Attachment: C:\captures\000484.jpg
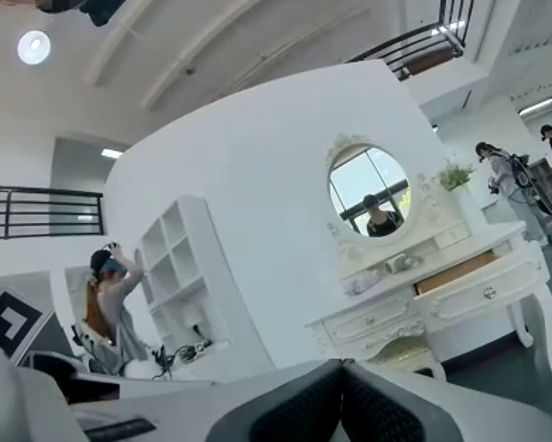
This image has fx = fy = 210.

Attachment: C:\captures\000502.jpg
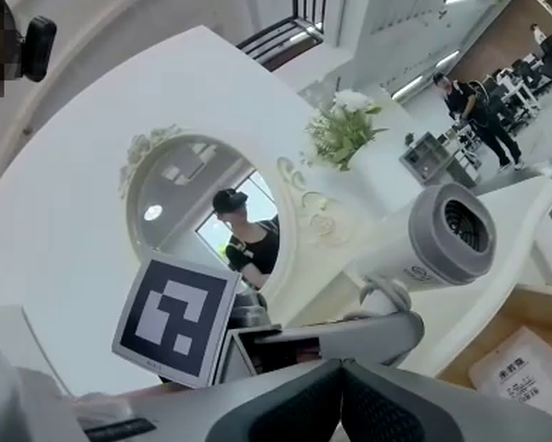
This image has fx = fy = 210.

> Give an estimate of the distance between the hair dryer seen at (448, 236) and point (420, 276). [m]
0.03
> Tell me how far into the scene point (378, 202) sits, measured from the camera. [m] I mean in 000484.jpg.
1.08
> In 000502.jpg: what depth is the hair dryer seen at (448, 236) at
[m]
0.09
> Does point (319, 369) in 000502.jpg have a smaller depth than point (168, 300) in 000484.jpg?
Yep
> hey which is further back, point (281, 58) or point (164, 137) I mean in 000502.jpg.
point (281, 58)
